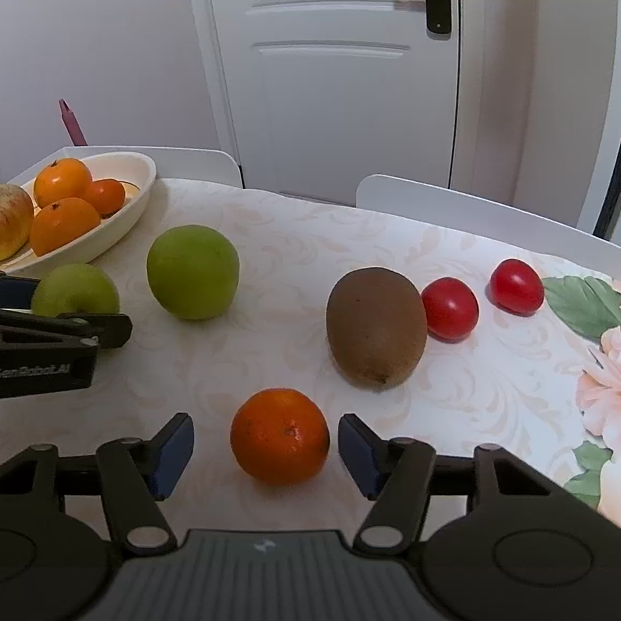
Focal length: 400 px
60 mm wide hole, the small orange @ (280,432) pass or not
True or false?
Answer: True
How far do you reckon the kiwi @ (374,309) is from the small orange @ (280,432)? Tell me briefly.
Answer: About 72 mm apart.
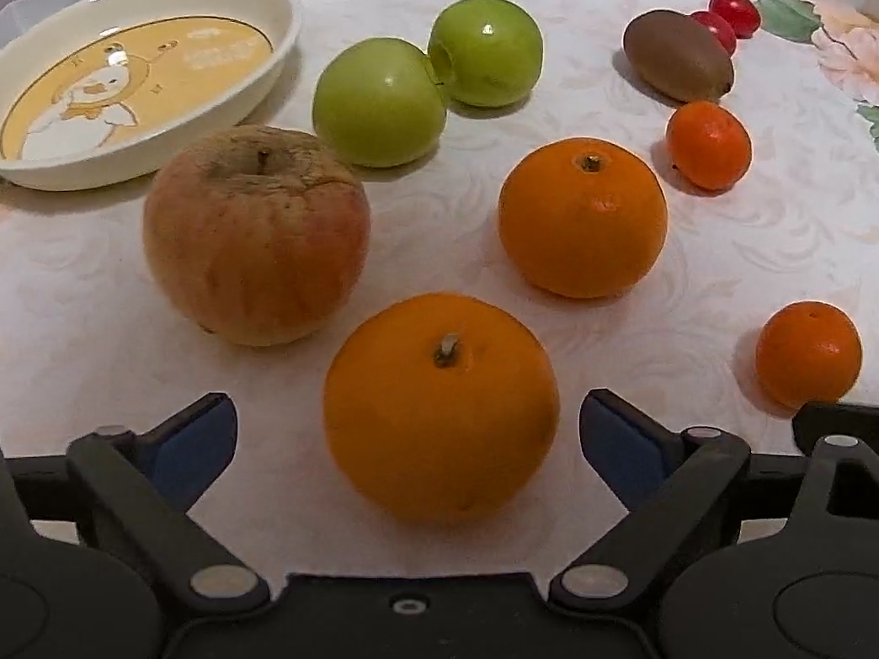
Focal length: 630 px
30 mm wide hole, the large orange @ (439,391) pass or not
True or false?
Answer: False
How far do you reckon the green apple @ (378,110) is from the large orange @ (439,391)? Tell me briefly.
Answer: About 132 mm apart.
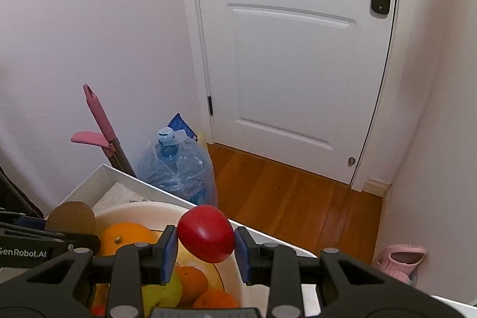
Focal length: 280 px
60 mm wide hole, the red fruit @ (205,233) pass or not
True or false?
Answer: True
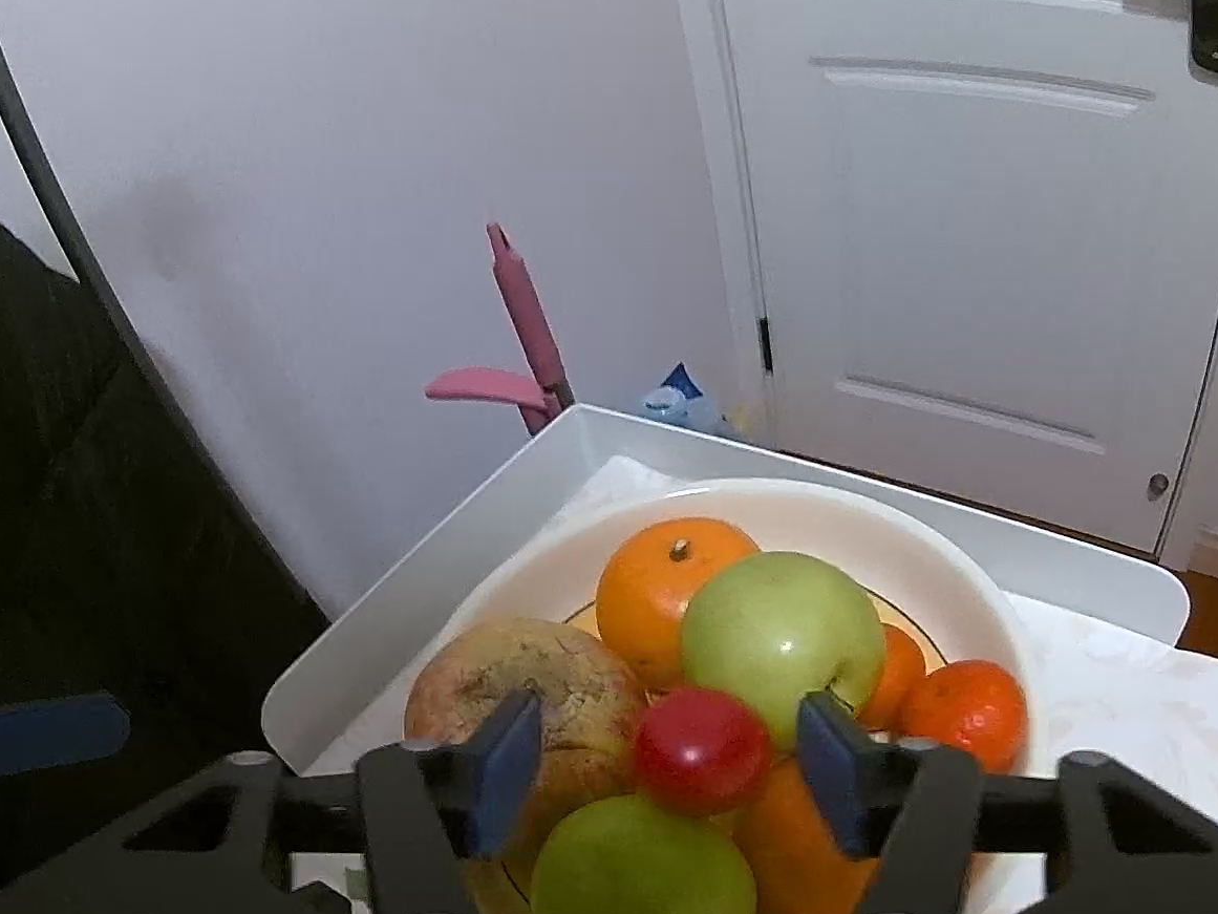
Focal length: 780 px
19 mm wide hole, the red tomato @ (702,747) pass or not
True or false?
Answer: False
